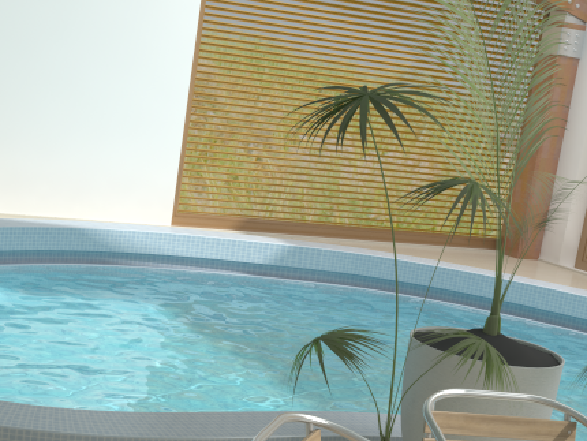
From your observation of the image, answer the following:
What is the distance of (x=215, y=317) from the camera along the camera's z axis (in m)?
9.29

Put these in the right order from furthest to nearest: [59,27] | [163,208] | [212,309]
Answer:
[163,208] → [59,27] → [212,309]

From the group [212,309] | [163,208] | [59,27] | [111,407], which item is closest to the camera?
[111,407]

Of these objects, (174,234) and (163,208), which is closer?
(174,234)

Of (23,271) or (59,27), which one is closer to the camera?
(23,271)

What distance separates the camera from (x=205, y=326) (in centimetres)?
890

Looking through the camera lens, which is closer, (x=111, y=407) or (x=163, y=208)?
(x=111, y=407)

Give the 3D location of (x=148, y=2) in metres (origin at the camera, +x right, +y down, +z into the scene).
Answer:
(-1.35, -2.00, 11.31)

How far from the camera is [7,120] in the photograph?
10.9 m

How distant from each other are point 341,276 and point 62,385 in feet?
16.9

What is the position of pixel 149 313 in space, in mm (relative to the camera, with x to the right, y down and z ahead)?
(-1086, 699, 9064)

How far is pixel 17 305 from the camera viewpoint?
28.4ft

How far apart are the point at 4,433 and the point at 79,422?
13.6 inches

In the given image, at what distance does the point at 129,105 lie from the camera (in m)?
11.4

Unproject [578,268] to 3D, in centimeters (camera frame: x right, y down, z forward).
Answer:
(307, 53, 1338)

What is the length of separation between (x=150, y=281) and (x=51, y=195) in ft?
5.09

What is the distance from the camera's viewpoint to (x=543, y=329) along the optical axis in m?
10.9

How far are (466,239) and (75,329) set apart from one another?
6.52 m

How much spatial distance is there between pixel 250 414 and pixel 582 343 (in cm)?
557

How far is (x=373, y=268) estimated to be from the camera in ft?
37.8

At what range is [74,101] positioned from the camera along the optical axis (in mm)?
11142

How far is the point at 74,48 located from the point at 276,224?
2.85 metres

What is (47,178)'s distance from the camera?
11138mm
